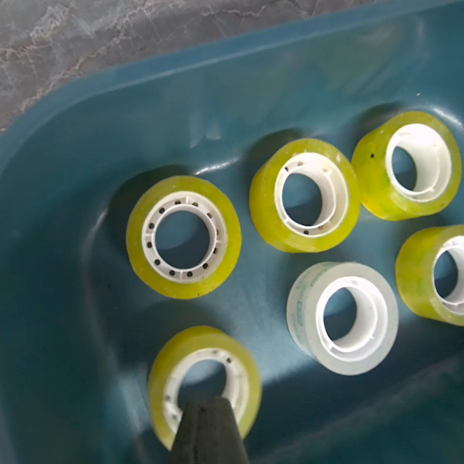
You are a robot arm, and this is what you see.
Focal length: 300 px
In the wrist camera image, which vertical direction is the tape roll @ 351,354 from the yellow roll @ 415,132? Reply with down or up.
=> Down.
Is the width of the tape roll @ 351,354 too great for fingers that open to 100 millimetres? Return a boolean.
=> False
